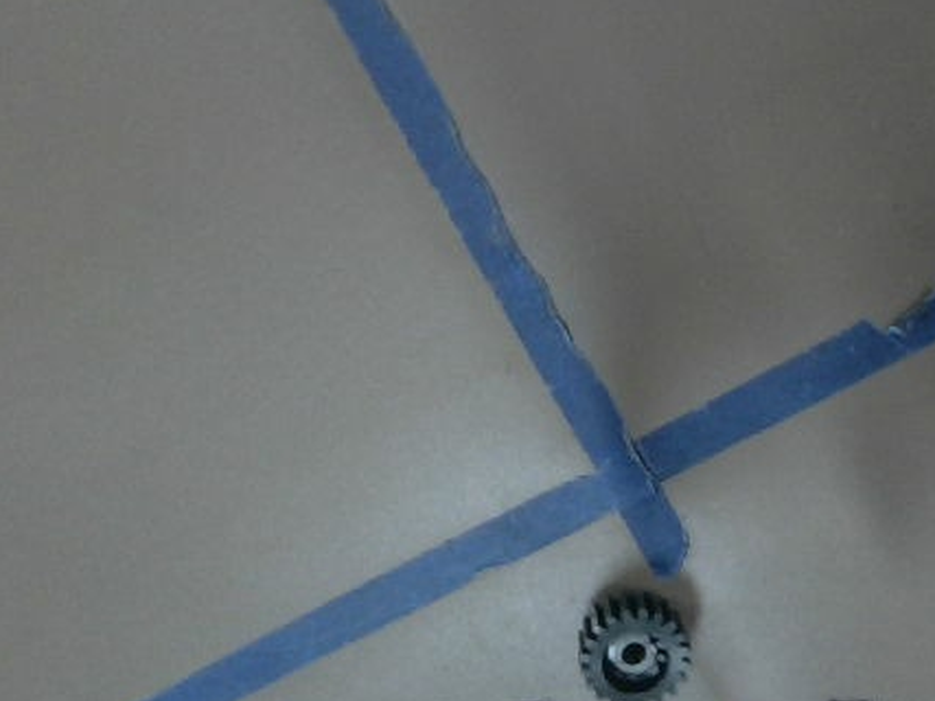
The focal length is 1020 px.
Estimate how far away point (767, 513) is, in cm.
22.7
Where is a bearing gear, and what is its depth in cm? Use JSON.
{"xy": [636, 649], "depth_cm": 23.3}
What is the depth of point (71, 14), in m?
0.23
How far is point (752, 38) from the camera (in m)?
0.21
